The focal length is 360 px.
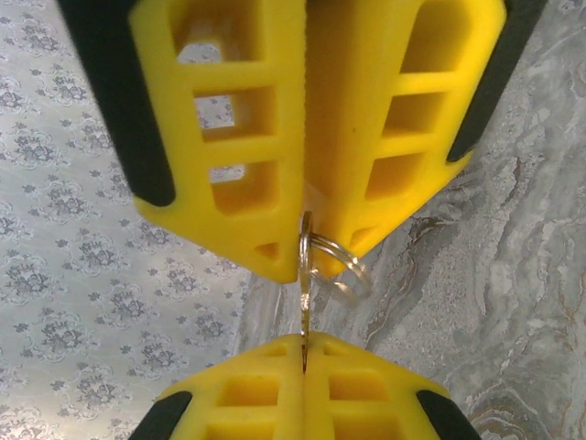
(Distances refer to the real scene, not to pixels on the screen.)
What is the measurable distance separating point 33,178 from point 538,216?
58.6 centimetres

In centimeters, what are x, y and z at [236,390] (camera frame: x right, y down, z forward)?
(-1.0, 3.2, 6.8)

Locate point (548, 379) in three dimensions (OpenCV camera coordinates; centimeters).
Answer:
(14.5, 8.9, 20.0)

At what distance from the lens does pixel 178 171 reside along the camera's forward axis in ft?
0.165

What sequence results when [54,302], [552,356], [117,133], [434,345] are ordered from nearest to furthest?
[117,133]
[552,356]
[434,345]
[54,302]

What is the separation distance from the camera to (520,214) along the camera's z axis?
25.0cm

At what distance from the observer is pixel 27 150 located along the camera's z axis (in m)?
0.497

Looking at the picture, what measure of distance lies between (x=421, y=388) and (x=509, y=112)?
0.986 ft

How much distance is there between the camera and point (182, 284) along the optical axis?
0.570 metres

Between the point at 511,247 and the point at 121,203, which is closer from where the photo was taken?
the point at 511,247

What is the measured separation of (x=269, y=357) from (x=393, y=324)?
25.6cm

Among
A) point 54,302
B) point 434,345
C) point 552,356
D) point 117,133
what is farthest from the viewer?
point 54,302

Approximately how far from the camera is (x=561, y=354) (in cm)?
19.9

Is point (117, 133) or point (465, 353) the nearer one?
point (117, 133)

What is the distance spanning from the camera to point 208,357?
567 millimetres

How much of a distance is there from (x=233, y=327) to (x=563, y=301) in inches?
18.09

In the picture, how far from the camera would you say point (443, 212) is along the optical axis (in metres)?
0.308

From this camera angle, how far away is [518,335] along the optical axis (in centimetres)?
22.1

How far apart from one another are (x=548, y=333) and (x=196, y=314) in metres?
0.480

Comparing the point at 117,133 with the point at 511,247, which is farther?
the point at 511,247

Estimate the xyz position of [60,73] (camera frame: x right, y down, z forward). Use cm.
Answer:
(-35.0, -22.2, 54.0)

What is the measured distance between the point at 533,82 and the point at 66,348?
0.598 metres

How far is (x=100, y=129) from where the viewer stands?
55.3cm
